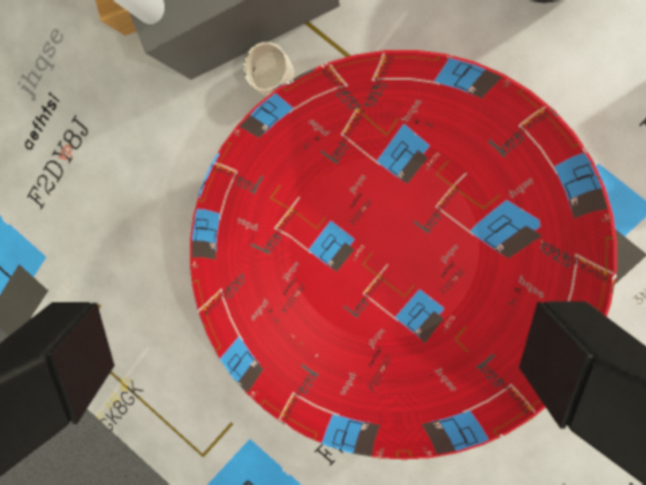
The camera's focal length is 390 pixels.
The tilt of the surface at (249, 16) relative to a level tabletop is 90°.
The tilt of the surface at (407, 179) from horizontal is 0°.
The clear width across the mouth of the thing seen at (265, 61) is 31 mm.
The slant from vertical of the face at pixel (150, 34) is 90°.
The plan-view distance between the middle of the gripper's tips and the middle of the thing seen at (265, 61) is 135 mm.
